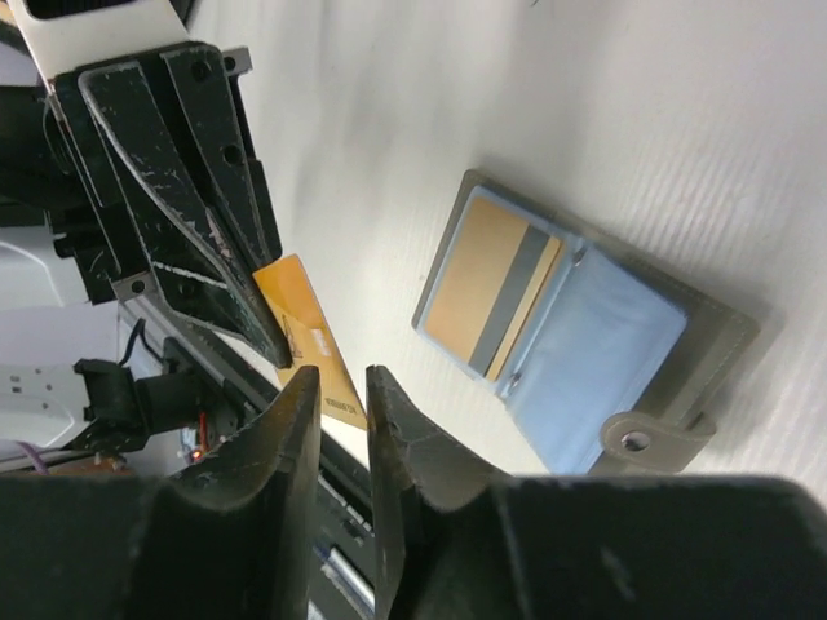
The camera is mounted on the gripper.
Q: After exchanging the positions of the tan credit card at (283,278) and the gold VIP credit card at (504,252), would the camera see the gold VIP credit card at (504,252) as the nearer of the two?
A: yes
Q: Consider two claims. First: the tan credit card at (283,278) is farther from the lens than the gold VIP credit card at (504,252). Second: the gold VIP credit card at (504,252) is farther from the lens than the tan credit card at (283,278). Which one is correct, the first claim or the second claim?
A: the second claim
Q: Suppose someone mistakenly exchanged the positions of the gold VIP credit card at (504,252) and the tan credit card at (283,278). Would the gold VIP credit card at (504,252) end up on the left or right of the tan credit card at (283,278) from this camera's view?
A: left
